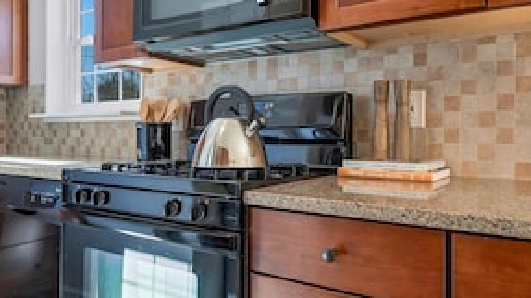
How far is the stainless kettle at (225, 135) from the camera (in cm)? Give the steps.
Endpoints: (227, 85), (227, 171)
True span ≈ 25.1 cm
Span in pixels = 171 - 85 = 86 px
Focal length ≈ 480 px
Depth = focal length * true span / span in pixels = 480 * 25.1 / 86 = 140.1 cm
